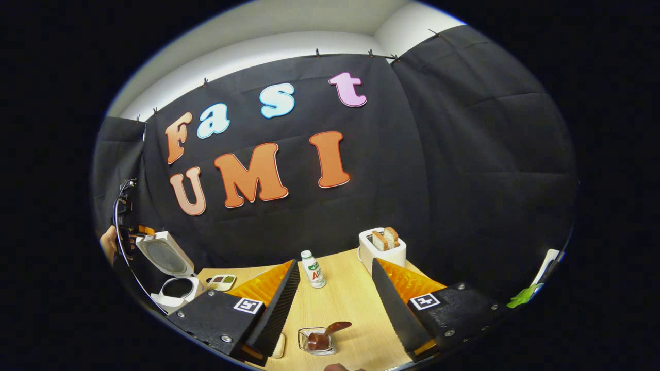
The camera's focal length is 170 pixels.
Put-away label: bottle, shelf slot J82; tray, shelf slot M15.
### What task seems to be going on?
A gripper seems to be getting ready to handle objects on a table.

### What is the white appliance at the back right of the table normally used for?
Toasting bread.

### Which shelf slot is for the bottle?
The bottle goes in shelf slot J82.

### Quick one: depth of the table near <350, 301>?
44.0 cm

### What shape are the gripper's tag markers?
The tag markers are square.

